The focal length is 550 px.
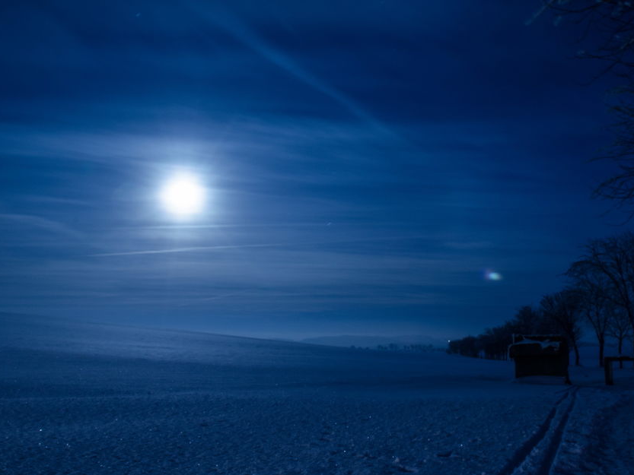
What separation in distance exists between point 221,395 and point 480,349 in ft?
218

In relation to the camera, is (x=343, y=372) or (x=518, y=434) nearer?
(x=518, y=434)

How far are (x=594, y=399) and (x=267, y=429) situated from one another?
804cm

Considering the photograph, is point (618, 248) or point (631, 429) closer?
point (631, 429)

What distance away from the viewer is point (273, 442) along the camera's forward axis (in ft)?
21.0

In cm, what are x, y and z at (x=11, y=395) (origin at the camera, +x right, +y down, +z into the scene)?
(-535, 278, 990)

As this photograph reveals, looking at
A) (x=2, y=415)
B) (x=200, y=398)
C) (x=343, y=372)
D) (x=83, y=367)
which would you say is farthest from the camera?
(x=343, y=372)

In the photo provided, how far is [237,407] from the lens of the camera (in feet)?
29.9

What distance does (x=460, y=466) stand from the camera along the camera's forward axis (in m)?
5.29

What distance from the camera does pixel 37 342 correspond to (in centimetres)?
2379

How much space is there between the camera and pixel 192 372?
16.2m

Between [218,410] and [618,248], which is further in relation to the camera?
[618,248]

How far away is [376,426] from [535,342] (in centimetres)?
1219

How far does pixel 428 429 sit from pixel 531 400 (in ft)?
14.9

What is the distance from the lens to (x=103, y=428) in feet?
23.0

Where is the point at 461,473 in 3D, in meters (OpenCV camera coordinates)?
(1.33, 2.18, 5.02)

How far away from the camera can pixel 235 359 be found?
23159 mm

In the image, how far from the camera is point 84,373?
1412 centimetres

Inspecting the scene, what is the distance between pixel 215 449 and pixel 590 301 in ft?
109

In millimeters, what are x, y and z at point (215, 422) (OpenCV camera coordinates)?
(-1403, 2555, 7678)

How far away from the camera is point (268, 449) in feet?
19.9

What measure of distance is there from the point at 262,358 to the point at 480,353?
56.0 meters

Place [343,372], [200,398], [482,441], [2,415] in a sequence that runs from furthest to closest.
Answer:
[343,372] → [200,398] → [2,415] → [482,441]
